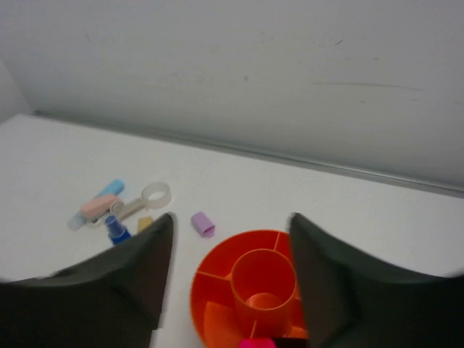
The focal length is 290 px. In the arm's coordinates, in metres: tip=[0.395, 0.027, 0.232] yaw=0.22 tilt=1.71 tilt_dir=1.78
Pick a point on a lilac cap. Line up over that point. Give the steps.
Lilac cap: pixel (201, 224)
Spot straight below the gripper: (248, 337)
Error right in the image ≈ -0.067 m
Error up in the image ≈ 0.193 m
Image right, in the arm's axes = (cos(yaw), sin(yaw)) = (cos(0.22), sin(0.22)) = (0.976, 0.218)
Image up, in the arm's axes = (-sin(yaw), cos(yaw)) = (-0.218, 0.976)
Move = error right × image right + error up × image up = -0.067 × (0.976, 0.218) + 0.193 × (-0.218, 0.976) = (-0.107, 0.174) m
New position = tip + move = (0.395, 0.027) + (-0.107, 0.174) = (0.288, 0.201) m
Length of the move = √((-0.107)² + 0.174²) = 0.204 m
Lined up already (within 0.02 m)? 0.204 ≥ 0.02, so no
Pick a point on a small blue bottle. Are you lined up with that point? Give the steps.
Small blue bottle: pixel (118, 233)
Spot straight below the gripper: (248, 337)
Error right in the image ≈ -0.142 m
Error up in the image ≈ 0.108 m
Image right, in the arm's axes = (cos(yaw), sin(yaw)) = (cos(0.22), sin(0.22)) = (0.976, 0.218)
Image up, in the arm's axes = (-sin(yaw), cos(yaw)) = (-0.218, 0.976)
Move = error right × image right + error up × image up = -0.142 × (0.976, 0.218) + 0.108 × (-0.218, 0.976) = (-0.162, 0.074) m
New position = tip + move = (0.395, 0.027) + (-0.162, 0.074) = (0.233, 0.101) m
Length of the move = √((-0.162)² + 0.074²) = 0.178 m
Lined up (within 0.02 m)? 0.178 ≥ 0.02, so no
